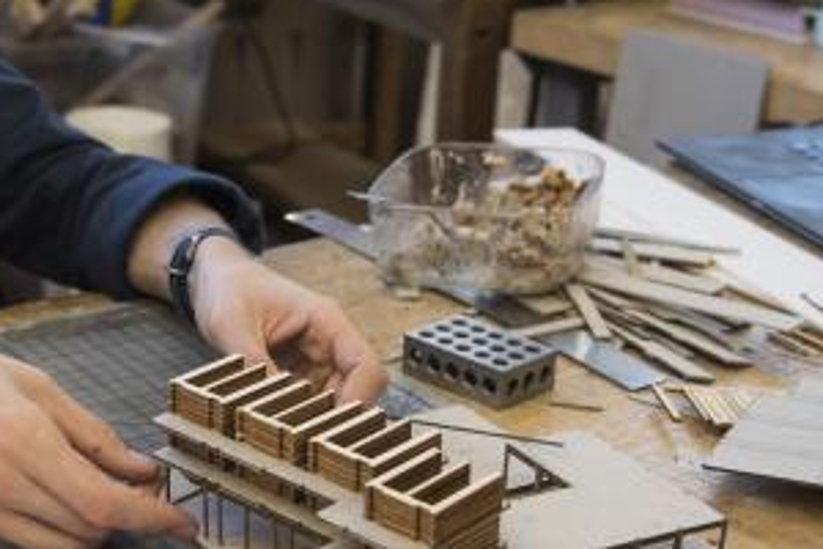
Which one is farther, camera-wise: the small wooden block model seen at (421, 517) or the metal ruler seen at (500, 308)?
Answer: The more distant is the metal ruler.
